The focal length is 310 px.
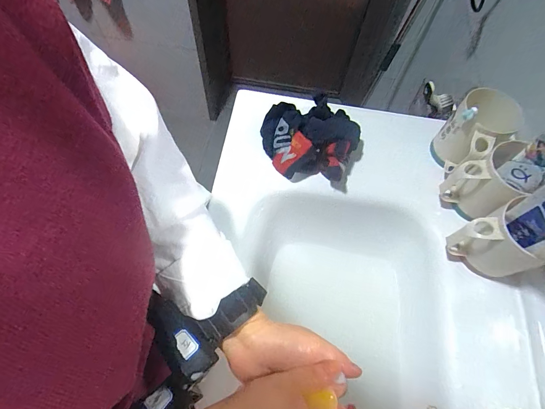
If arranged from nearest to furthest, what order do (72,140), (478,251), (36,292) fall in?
(36,292) < (72,140) < (478,251)

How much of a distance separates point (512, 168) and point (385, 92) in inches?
36.92

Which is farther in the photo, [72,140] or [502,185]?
[502,185]

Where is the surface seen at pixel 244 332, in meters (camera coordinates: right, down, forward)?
(-0.025, 0.115, 0.277)

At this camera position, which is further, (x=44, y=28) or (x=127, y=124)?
(x=127, y=124)

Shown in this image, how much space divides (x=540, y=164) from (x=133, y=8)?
119.9 cm

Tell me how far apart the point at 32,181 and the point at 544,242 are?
0.429 meters

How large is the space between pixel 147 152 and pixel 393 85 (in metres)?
1.140

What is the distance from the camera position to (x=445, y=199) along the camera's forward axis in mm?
466

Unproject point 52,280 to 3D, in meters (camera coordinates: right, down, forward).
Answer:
(-0.109, 0.038, 0.153)

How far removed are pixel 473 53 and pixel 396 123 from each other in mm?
405

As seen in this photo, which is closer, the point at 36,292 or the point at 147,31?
the point at 36,292

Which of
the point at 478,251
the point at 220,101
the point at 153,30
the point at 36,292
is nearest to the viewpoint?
the point at 36,292

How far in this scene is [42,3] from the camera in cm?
16.0

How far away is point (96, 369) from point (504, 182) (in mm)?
462

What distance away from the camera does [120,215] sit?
204mm

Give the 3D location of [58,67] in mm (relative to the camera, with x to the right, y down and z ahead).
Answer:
(-116, -74, 167)

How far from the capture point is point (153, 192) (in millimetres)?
264

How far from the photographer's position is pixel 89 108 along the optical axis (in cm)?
18.6

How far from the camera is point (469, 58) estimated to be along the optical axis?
0.768 m

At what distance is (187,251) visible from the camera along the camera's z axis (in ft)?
0.920

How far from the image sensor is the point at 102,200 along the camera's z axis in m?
0.190

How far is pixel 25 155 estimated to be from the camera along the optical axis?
0.153 metres
